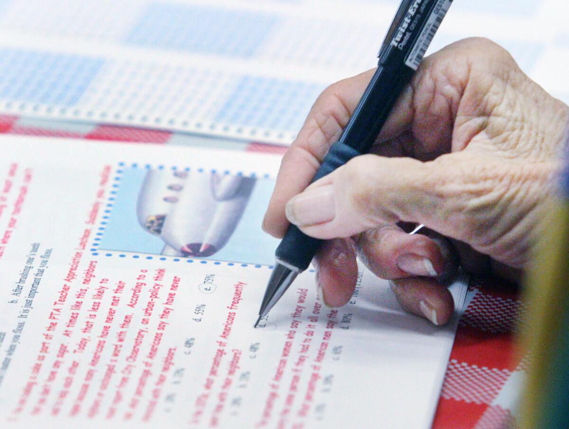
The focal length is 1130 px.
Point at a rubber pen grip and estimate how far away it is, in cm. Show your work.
Pixel: (295, 237)
Opposite edges: (290, 264), (342, 142)
Size in pixels = √((342 − 290)² + (264 − 142)²) = 133 px
Actual size ≈ 3.7 cm
Distance from the camera = focal length × actual size ÷ size in pixels = 1130 × 3.7 ÷ 133 = 31.4 cm
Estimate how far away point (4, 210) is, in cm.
36.1
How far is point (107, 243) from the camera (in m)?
0.35
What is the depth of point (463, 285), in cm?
33.4
